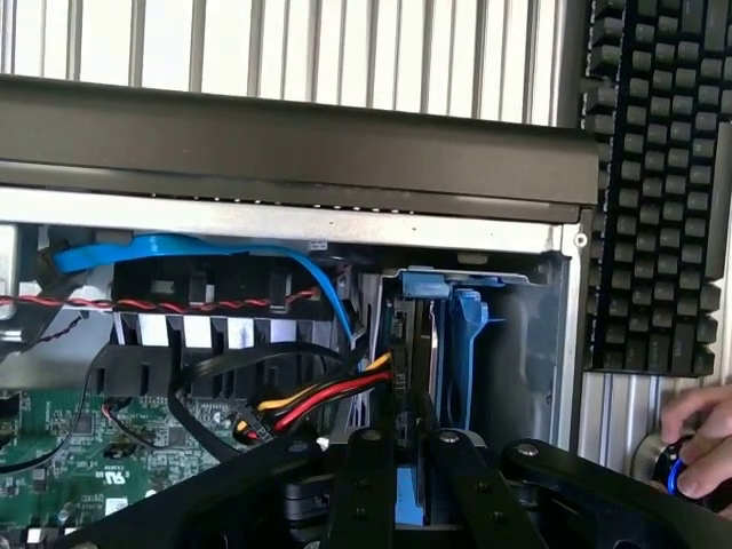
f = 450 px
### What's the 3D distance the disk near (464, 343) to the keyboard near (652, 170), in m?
I'd say 0.223 metres.

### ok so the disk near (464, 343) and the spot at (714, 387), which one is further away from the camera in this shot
That's the spot at (714, 387).

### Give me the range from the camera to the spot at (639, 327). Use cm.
Approximately 31.7 centimetres.

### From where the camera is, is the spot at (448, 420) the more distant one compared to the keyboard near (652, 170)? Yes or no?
No

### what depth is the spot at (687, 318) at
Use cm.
It's about 32.8 centimetres away.

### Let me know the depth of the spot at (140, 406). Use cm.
Its depth is about 29.3 centimetres.

